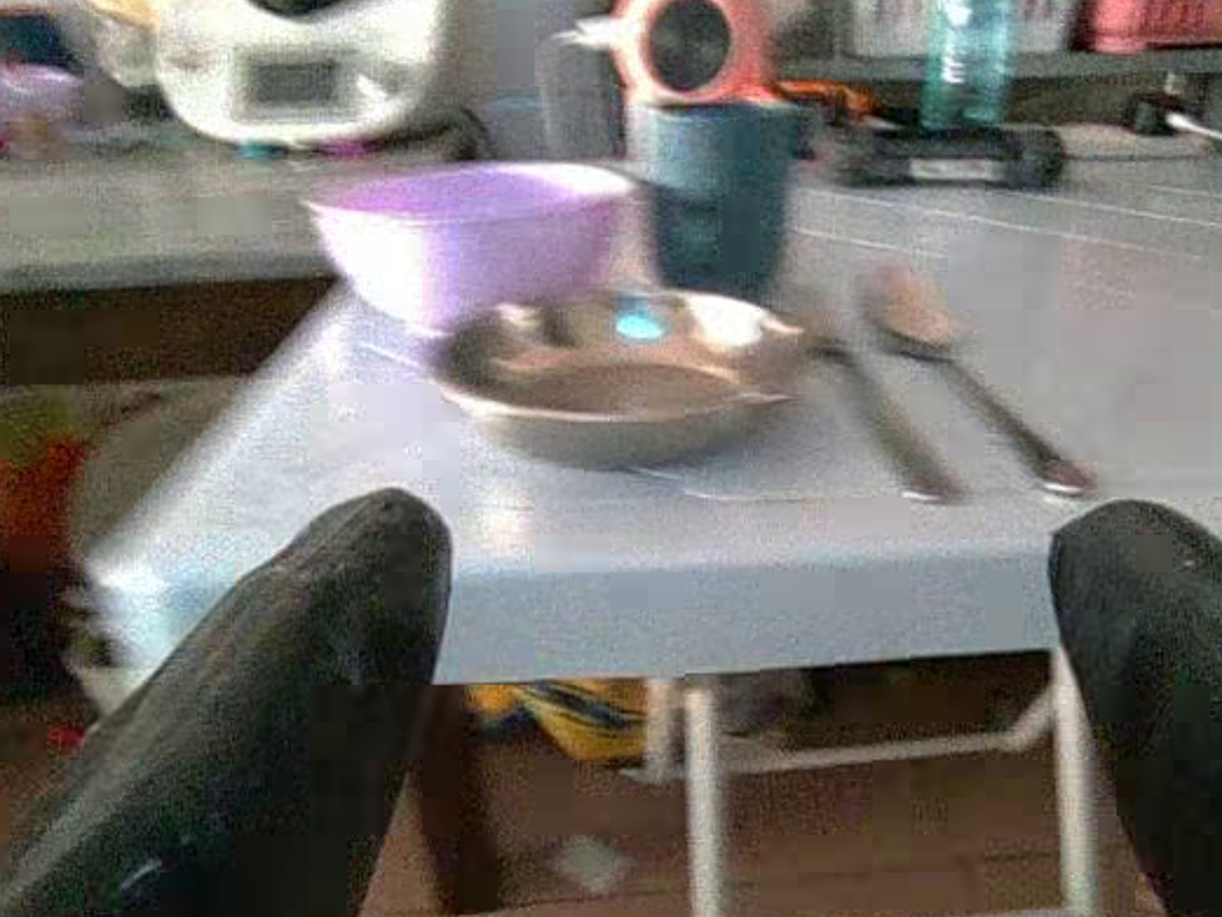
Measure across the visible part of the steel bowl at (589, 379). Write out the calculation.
Physical span ≈ 12.4 cm
Opposite edges: (439, 379), (793, 379)
Apparent span = 793 − 439 = 354 px
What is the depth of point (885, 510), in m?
0.292
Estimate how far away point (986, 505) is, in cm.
29.3
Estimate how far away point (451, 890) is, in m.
0.963
